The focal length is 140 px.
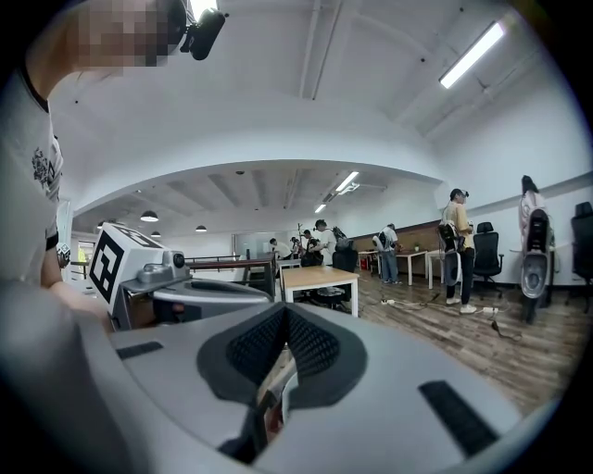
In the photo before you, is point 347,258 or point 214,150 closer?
point 214,150

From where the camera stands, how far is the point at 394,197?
10.680 ft

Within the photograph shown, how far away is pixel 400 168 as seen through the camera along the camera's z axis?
63.65 inches

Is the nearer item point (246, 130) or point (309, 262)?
point (246, 130)

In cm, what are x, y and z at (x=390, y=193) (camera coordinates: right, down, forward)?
(273.9, -123.7, 337.2)

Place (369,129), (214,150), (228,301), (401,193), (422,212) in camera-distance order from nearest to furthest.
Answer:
(228,301)
(214,150)
(369,129)
(422,212)
(401,193)

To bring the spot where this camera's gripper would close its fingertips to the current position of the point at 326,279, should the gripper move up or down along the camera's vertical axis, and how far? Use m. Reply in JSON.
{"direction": "down", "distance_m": 0.378}

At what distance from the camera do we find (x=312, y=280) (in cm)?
135.8

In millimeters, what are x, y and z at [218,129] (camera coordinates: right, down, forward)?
(-932, -1350, 1370)

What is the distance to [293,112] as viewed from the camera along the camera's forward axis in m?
1.495

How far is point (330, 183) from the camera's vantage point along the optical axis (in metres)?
4.453

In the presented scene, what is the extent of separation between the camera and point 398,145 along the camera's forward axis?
166.2 centimetres

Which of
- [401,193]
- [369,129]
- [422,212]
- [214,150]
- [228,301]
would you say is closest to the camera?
[228,301]

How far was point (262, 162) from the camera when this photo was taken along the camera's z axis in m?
1.428

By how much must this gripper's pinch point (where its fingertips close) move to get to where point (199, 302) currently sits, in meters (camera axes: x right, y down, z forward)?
(-0.080, 0.008, 0.003)

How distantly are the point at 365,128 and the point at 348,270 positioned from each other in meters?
2.071

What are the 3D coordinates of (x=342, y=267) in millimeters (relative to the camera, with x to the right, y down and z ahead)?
(691, 422, 1873)

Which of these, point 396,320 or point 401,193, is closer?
point 396,320

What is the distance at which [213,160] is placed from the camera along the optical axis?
4.379 ft

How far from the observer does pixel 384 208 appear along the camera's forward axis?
3.666 m

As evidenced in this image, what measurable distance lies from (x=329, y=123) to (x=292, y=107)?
0.549m

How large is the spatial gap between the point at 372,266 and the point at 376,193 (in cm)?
232.5

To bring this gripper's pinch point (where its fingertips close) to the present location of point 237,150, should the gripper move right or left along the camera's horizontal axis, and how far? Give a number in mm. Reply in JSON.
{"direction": "left", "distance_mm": 616}

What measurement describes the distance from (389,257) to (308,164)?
108.87 inches

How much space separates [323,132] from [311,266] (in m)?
2.193

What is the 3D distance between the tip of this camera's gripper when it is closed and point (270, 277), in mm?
1370

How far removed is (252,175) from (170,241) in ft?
16.930
